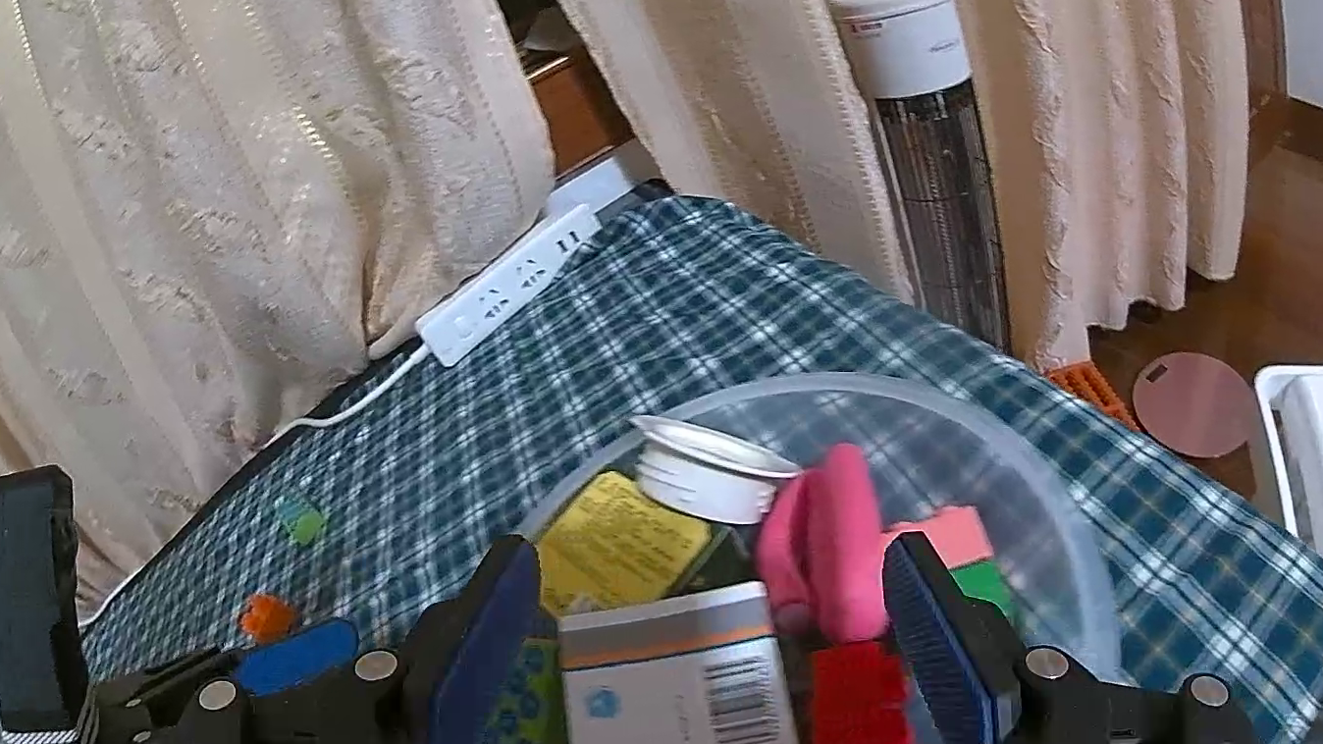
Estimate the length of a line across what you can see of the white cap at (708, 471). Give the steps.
Actual size ≈ 3.0 cm
Edge pixels: (695, 515), (721, 433)
Size in pixels = √((721 - 695)² + (515 - 433)²) = 86 px
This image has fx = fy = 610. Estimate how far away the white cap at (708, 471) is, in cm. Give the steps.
Distance = focal length · actual size / size in pixels = 610 · 3.0 / 86 = 21.3 cm
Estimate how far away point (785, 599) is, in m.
0.179
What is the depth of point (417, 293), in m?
0.510
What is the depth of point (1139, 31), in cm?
68.0
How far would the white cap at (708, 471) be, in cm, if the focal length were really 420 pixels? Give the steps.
Distance = focal length · actual size / size in pixels = 420 · 3.0 / 86 = 14.7 cm
